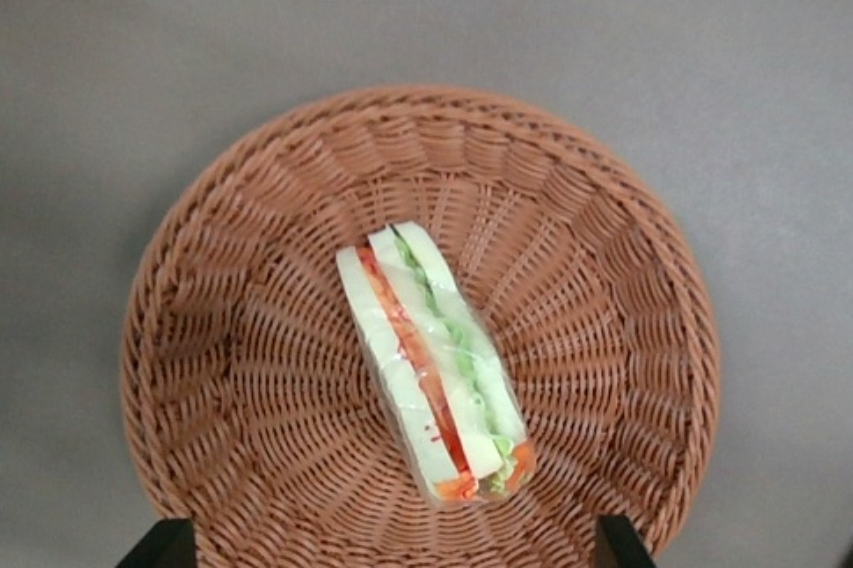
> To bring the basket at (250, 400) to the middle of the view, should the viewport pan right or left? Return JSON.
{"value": "left"}
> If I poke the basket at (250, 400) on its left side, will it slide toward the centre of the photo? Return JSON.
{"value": "yes"}
